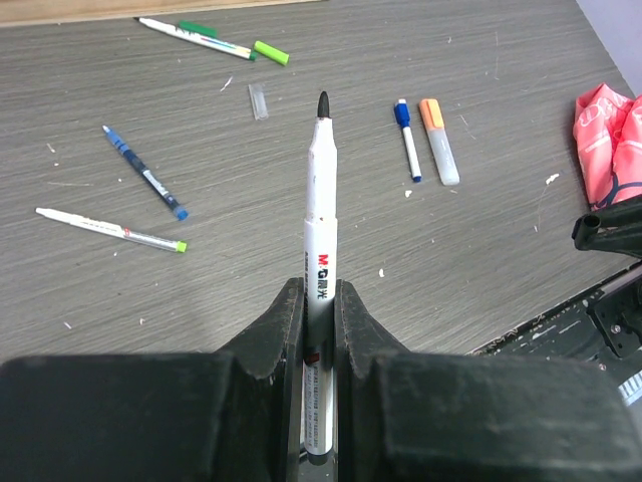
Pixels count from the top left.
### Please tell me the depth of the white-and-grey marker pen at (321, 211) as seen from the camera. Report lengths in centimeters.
Looks like 11.4 centimetres.

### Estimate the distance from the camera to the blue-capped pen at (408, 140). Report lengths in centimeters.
Its depth is about 47.9 centimetres.

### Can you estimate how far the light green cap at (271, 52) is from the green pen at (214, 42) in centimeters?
Close to 6.5 centimetres.

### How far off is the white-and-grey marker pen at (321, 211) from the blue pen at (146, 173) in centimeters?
About 31.2 centimetres, straight-line.

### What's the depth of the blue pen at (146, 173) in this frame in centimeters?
That's 37.2 centimetres.

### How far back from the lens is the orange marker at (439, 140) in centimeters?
It's roughly 48.4 centimetres from the lens.

